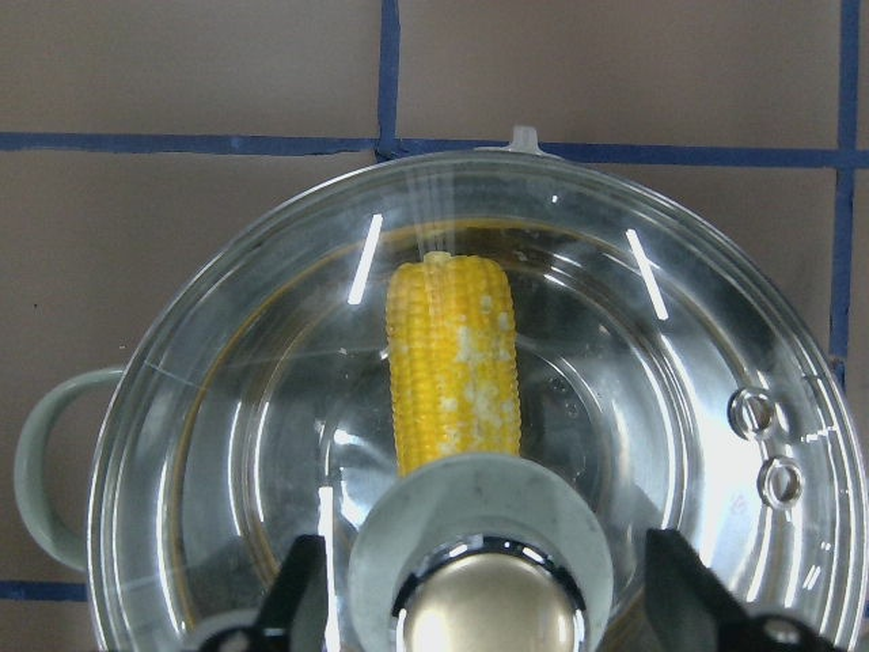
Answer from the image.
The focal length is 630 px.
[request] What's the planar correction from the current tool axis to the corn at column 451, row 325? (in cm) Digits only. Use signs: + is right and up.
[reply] -0.7, 5.2
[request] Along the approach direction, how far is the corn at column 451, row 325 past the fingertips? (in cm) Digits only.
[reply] 8.0
